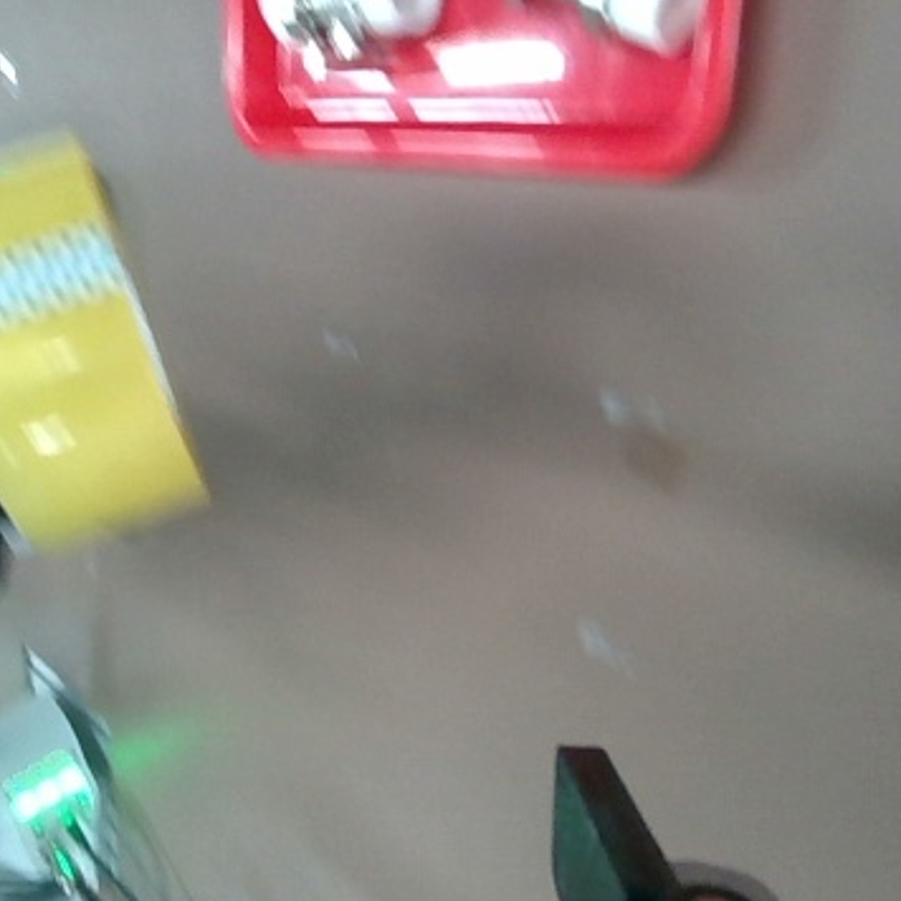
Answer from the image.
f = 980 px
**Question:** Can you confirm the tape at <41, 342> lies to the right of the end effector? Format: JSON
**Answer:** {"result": false}

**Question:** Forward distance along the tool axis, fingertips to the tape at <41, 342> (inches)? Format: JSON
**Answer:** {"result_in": 4.6}

